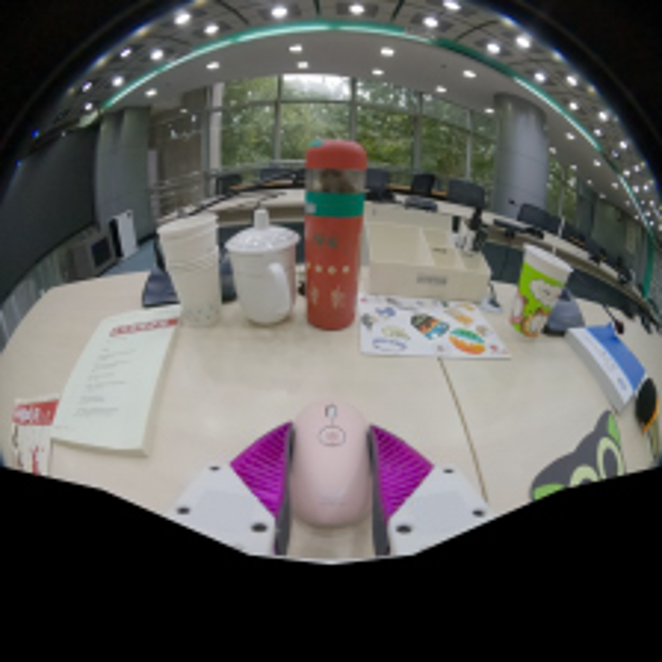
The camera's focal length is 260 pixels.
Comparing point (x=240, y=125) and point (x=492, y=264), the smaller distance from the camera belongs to point (x=492, y=264).
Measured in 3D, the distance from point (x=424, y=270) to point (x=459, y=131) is 5.692 m.
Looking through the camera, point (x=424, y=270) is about 0.379 m away.
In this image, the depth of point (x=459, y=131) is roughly 3.564 m.
